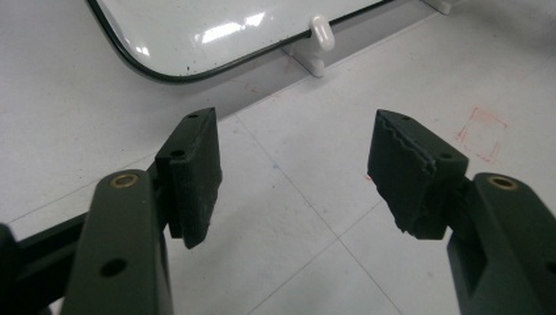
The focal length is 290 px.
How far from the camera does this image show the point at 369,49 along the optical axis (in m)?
0.228

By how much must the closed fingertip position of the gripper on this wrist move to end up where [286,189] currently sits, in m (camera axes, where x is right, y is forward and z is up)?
(0.000, 0.046, -0.022)

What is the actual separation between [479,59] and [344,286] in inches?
9.04

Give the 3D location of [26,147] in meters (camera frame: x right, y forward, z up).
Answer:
(-0.131, 0.147, 0.005)

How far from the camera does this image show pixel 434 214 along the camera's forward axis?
0.082 meters

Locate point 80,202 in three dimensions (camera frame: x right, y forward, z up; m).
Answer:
(-0.095, 0.135, -0.022)

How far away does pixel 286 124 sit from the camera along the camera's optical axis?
0.579ft

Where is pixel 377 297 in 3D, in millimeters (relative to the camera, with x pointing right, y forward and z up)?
(46, 131, -64)

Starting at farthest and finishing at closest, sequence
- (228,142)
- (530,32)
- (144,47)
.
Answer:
(530,32), (228,142), (144,47)

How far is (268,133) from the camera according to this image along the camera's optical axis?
0.171 metres

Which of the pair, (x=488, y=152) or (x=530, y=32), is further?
(x=530, y=32)

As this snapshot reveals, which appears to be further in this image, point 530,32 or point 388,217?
point 530,32

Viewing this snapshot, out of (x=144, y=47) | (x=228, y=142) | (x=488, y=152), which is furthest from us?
(x=488, y=152)

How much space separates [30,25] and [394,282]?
27.5 cm

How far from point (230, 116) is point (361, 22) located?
15.3 cm

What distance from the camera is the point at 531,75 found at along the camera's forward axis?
24.0cm

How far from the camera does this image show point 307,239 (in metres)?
0.141

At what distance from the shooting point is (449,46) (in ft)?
0.804

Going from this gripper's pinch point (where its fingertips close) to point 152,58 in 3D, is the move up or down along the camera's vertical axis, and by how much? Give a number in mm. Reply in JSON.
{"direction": "up", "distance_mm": 43}

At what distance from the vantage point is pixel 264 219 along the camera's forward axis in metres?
0.143

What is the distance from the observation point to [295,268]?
0.133 m

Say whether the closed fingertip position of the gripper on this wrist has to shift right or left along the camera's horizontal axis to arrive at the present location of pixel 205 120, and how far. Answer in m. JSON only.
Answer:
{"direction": "left", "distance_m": 0.029}

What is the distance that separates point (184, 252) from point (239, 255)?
0.083ft

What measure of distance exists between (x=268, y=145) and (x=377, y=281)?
91mm

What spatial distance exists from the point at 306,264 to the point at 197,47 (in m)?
0.120

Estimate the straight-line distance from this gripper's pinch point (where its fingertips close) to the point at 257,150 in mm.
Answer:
59
